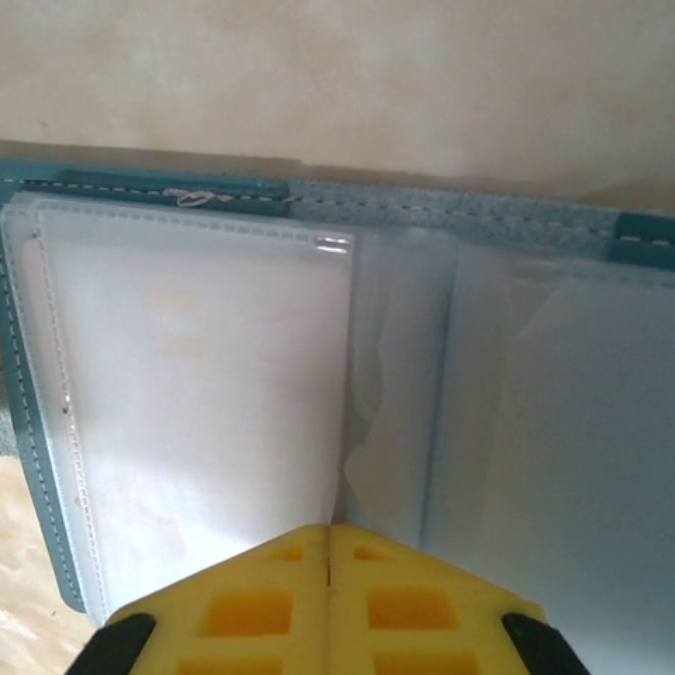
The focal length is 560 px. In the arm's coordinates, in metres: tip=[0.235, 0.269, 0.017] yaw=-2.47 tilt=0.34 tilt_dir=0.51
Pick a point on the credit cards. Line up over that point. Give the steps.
Credit cards: at (208, 408)
Where the gripper would land: (346, 520)
Error right in the image ≈ -0.024 m
Error up in the image ≈ 0.021 m
Image right, in the arm's axes = (cos(yaw), sin(yaw)) = (cos(-2.47), sin(-2.47)) = (-0.783, -0.622)
Image up, in the arm's axes = (-sin(yaw), cos(yaw)) = (0.622, -0.783)
Move = error right × image right + error up × image up = -0.024 × (-0.783, -0.622) + 0.021 × (0.622, -0.783) = (0.032, -0.002) m
Target = tip + move = (0.235, 0.269) + (0.032, -0.002) = (0.267, 0.267) m
Length of the move = √(0.032² + (-0.002)²) = 0.032 m
Already lined up (within 0.02 m)? 0.032 ≥ 0.02, so no
